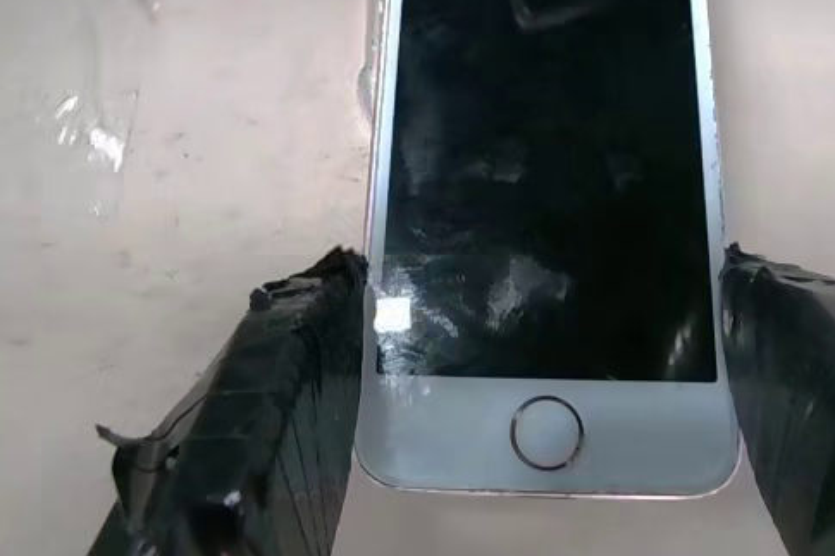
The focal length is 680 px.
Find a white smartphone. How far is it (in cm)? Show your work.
Pixel: (544, 346)
Edge pixels: (373, 156), (717, 161)
Size in the image = √((717 - 373)² + (161 - 156)²) = 344 px
Actual size ≈ 5.5 cm
Distance from the camera = focal length × actual size / size in the image = 680 × 5.5 / 344 = 10.9 cm
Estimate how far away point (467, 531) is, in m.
0.103
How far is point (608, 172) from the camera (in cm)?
10.7
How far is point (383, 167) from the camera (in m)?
0.110
